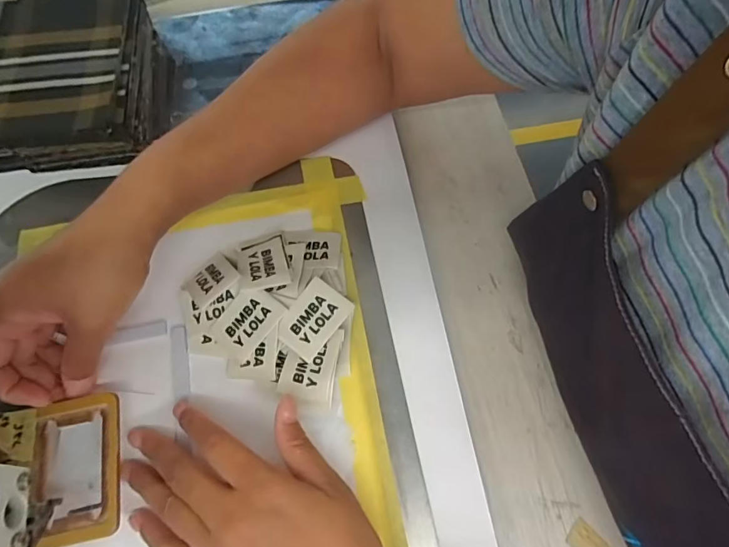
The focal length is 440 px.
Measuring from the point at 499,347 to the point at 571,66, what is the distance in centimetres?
18.8

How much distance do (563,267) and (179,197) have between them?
23.8 cm

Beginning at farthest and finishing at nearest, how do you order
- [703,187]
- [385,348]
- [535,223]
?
[385,348], [535,223], [703,187]

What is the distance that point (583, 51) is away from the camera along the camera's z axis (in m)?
0.238

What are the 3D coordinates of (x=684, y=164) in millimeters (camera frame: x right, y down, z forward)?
(147, -50, 203)

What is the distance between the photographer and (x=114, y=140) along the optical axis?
0.332 meters

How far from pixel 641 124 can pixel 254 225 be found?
0.838 feet

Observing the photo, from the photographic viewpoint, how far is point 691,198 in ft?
0.659

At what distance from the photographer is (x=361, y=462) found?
0.898 ft

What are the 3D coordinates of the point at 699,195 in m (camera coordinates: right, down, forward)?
(0.151, -0.035, 0.199)

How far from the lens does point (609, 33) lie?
215mm

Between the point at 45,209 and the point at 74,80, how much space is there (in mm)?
103

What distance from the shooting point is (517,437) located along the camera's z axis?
30.0 centimetres

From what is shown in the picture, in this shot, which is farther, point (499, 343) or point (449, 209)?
point (449, 209)

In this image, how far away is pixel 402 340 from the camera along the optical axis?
31.6cm

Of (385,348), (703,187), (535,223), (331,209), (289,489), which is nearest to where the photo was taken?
(703,187)

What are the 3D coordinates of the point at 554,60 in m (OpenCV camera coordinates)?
(0.110, -0.123, 0.254)

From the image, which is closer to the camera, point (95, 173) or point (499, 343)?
point (499, 343)

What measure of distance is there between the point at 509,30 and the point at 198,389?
11.59 inches

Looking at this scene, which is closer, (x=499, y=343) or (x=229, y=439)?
(x=229, y=439)

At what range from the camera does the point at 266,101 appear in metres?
0.285

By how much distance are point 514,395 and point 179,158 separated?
27.2 cm

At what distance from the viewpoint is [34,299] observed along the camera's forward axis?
0.241 meters
